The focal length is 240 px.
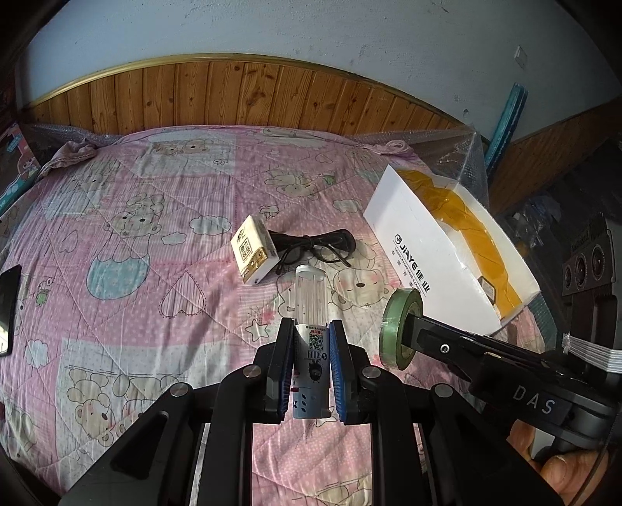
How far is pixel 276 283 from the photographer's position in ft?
1.02

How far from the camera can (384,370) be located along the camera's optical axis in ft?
0.25

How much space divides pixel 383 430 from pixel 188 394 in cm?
6.1

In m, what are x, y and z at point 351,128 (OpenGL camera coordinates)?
(0.125, 0.423, -0.657)

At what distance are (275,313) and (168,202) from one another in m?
0.27

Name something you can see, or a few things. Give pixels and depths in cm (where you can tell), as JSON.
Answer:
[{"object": "clear plastic tube", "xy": [311, 300]}, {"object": "dark phone", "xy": [9, 304]}, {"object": "tissue pack", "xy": [254, 255], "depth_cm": 28.2}, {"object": "pink bear quilt", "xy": [136, 234], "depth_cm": 30.0}, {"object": "wooden headboard", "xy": [253, 97], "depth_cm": 51.1}, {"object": "white box", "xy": [428, 249], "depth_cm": 30.4}]

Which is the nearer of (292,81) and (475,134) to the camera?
(292,81)

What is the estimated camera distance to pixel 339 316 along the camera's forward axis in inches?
11.91

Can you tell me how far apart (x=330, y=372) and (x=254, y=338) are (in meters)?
0.17

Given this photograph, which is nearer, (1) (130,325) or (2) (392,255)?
(1) (130,325)

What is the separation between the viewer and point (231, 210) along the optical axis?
0.37 metres

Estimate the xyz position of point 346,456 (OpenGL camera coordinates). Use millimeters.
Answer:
(37, -205, -193)

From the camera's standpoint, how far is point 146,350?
21.1 cm

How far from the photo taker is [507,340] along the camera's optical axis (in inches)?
13.63

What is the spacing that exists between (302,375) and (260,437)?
0.502 feet

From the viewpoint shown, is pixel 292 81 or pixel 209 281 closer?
pixel 209 281

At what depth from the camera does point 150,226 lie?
12.44 inches

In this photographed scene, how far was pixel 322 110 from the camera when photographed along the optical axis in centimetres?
58.9
